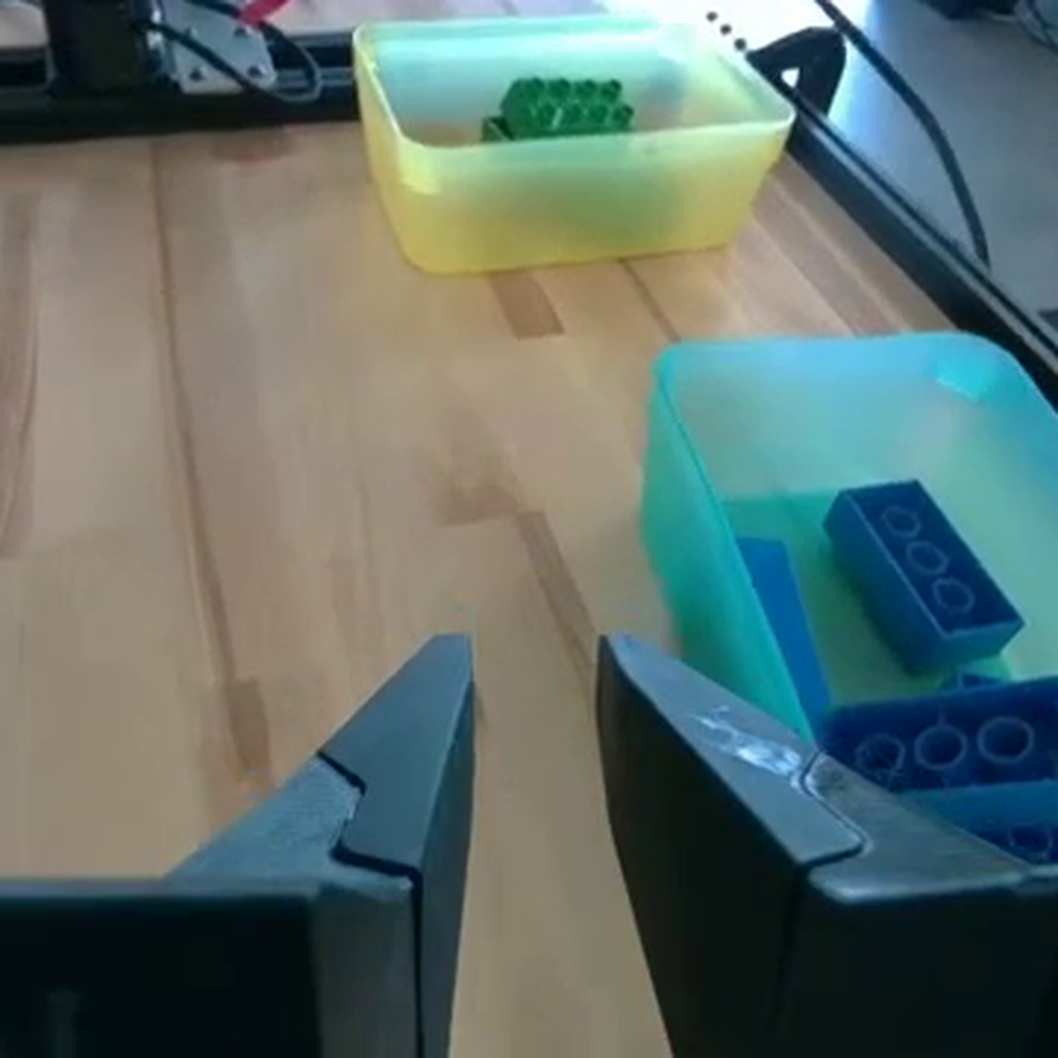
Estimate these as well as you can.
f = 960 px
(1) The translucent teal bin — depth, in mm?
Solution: About 336 mm
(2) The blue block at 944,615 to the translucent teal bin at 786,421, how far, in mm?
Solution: About 83 mm
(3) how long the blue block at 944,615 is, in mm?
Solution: About 69 mm
